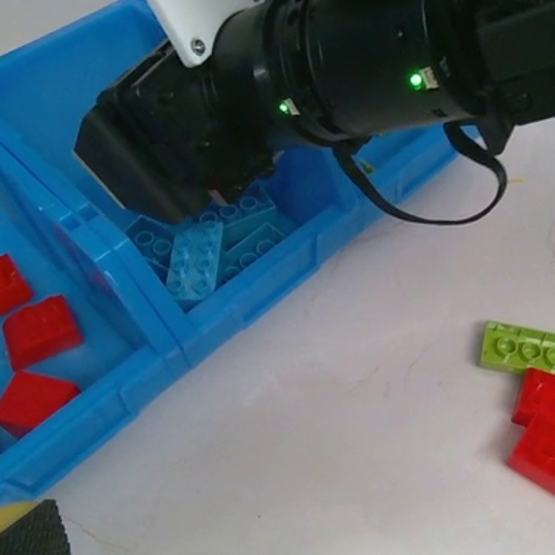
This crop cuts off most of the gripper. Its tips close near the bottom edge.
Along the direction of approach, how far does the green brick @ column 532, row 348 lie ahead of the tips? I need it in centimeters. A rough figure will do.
26 cm
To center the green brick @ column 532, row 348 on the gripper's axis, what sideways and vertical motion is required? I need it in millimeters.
right 124 mm, down 112 mm
